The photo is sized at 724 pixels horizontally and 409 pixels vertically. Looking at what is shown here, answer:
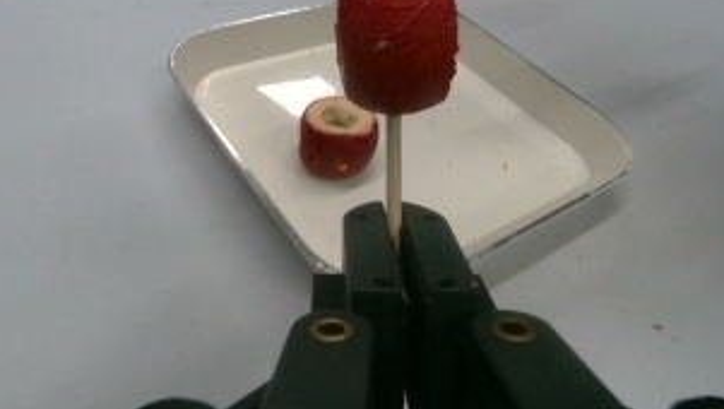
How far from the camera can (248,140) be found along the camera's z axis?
0.203 m

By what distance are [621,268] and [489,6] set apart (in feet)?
0.652

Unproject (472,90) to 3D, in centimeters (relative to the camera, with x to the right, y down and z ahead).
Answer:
(5.2, -5.4, 25.4)

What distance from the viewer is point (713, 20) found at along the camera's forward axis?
369 millimetres

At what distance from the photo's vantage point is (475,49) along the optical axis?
0.867 feet

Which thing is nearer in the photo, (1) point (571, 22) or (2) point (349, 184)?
(2) point (349, 184)

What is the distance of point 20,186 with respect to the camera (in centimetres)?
17.1

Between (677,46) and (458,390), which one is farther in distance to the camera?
(677,46)

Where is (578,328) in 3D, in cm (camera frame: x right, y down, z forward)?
(7.0, 4.0, 17.1)

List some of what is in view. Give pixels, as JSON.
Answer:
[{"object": "thin wooden skewer", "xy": [395, 169]}]

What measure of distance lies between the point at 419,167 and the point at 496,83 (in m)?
0.078

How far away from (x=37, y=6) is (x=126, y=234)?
15.8cm

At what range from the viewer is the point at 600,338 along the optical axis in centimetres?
17.0

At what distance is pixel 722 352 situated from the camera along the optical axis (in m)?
0.175

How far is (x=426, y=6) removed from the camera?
0.234 ft

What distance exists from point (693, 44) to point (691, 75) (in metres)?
0.046

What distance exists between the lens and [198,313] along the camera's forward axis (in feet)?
0.496

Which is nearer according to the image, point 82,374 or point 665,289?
point 82,374
